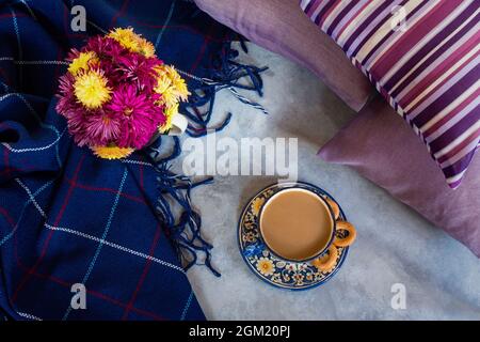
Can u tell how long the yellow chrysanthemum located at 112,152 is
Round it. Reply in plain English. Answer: I'd guess 6 centimeters.
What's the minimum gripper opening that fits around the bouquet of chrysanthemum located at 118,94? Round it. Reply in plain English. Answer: Approximately 17 centimeters.
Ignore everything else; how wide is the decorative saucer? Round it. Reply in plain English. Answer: Close to 16 centimeters.
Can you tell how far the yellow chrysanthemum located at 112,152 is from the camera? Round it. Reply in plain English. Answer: The camera is 113 centimeters from the yellow chrysanthemum located at 112,152.
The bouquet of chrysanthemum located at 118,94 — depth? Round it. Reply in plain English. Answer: About 106 centimeters from the camera.
